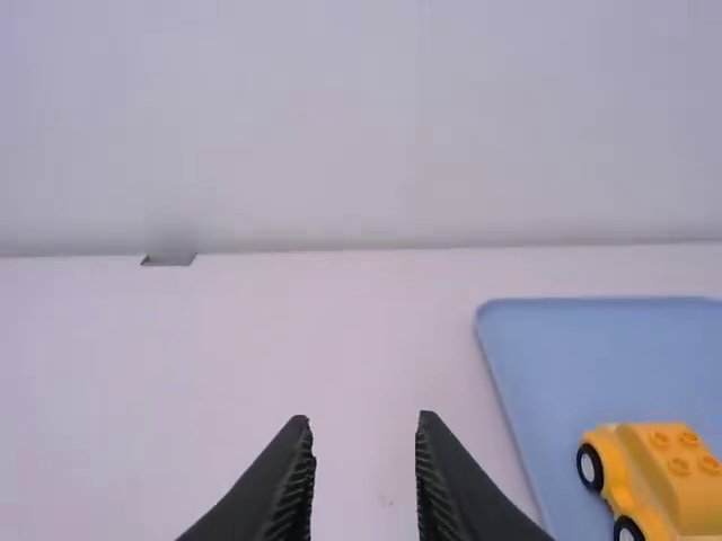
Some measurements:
What's the camera depth reading for the yellow car seen at column 677, row 464 in inches? Round it.
=> 9 inches
Determine the lateral and vertical displacement of the end effector required to align it with the yellow car seen at column 677, row 464 in the tool frame. (Unit: inches) Round it.
=> 7 inches right, 5 inches down
